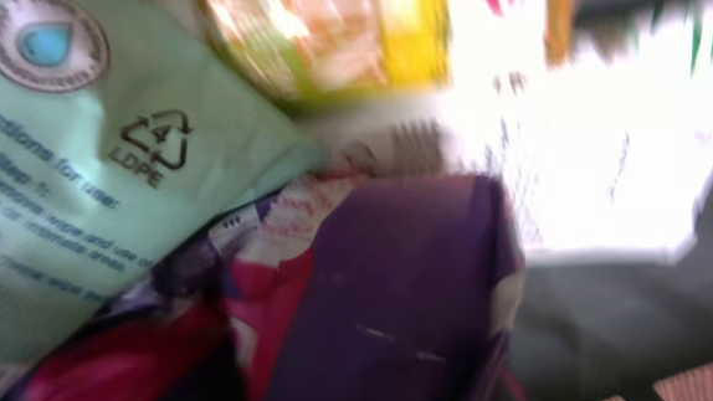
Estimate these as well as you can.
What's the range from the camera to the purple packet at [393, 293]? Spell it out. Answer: sixty-four millimetres
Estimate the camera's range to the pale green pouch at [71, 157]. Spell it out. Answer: seventy-one millimetres
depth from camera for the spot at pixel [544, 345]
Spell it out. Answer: one hundred forty-four millimetres
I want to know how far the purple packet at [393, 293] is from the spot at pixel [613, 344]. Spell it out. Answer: one hundred twenty-two millimetres
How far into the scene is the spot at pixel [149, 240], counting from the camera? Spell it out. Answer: eighty-one millimetres
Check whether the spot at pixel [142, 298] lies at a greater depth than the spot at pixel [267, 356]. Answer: yes
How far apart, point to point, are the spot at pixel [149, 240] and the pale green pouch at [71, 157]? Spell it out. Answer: twenty-one millimetres
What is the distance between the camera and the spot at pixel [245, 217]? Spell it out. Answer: eighty-seven millimetres
